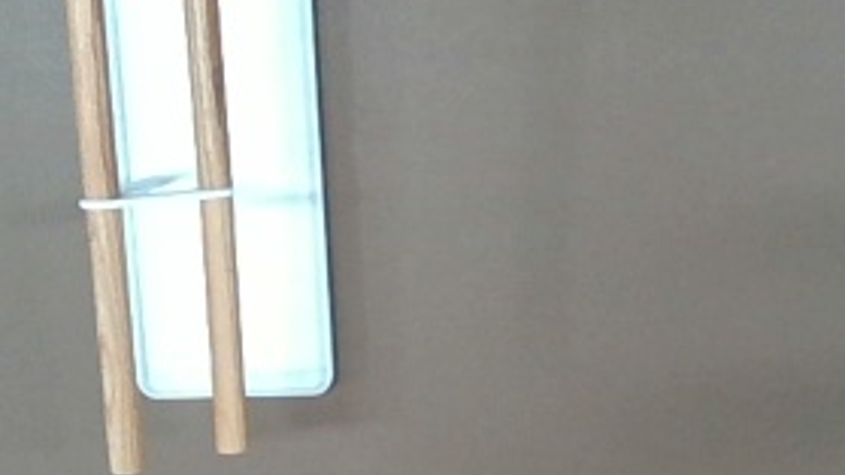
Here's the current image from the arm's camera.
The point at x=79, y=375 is 0.0 cm above the table.
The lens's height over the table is 61.7 cm.
